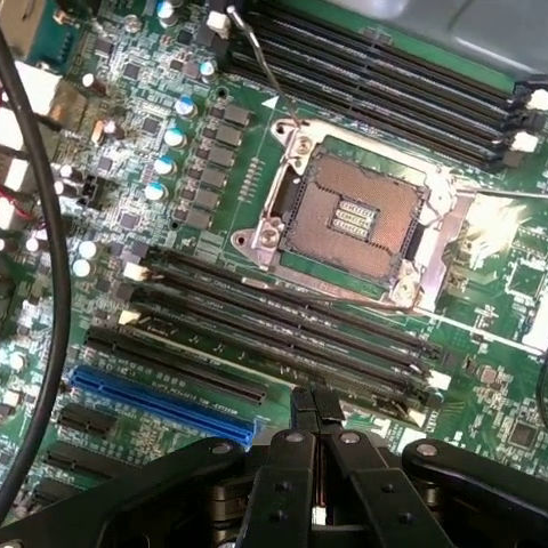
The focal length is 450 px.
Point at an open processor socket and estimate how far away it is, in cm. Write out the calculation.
Pixel: (355, 217)
Opposite edges: (400, 307), (442, 163)
Span in pixels = √((442 − 400)² + (307 − 163)²) = 150 px
True span ≈ 7.1 cm
Distance = focal length × true span ÷ span in pixels = 450 × 7.1 ÷ 150 = 21.3 cm
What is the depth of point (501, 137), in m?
0.205
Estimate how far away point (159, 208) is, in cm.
21.5
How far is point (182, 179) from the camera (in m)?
0.214
